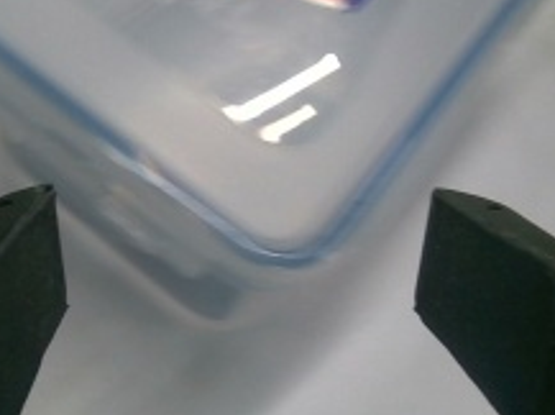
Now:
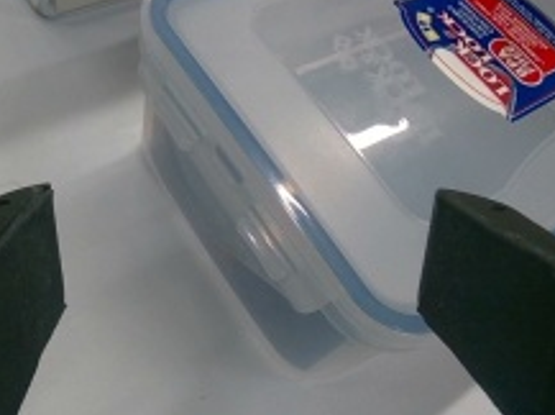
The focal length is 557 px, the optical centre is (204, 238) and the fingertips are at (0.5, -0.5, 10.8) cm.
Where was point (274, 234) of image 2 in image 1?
[140, 209]
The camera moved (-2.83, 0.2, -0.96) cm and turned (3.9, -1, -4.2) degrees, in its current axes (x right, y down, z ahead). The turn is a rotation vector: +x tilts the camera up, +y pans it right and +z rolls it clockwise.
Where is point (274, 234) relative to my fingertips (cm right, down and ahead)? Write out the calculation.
In image 1: (140, 209)
Lens distortion: small
With the camera's turn undone = (140, 209) rotated by (-3.9, 1, 4.2) degrees = (151, 243)
Parallax in x = 151 − 274 = -123 px
Pixels from centre = 151 − 204 = -53 px
Depth = (focal length × move right − pixels from centre × move ahead) ÷ parallax = (557 × (-2.83) − (-53) × (-0.96)) ÷ (-123) = (-1576.31 − 50.88) ÷ (-123) = -1627.19 ÷ (-123) = 13.2 cm
Right of the camera = (x − centre x) × depth ÷ focal length = (274 − 204) × 13.2 ÷ 557 = 1.7 cm
Down from the camera = (y − centre y) × depth ÷ focal length = (234 − 238) × 13.2 ÷ 557 = -0.1 cm
From the fingertips = (right, down, depth) − fingertips = (1.7, -0.1, 13.2) − (0.5, -0.5, 10.8) = (1.2, 0.4, 2.4) cm
Would the fingertips close on that exact spot? no
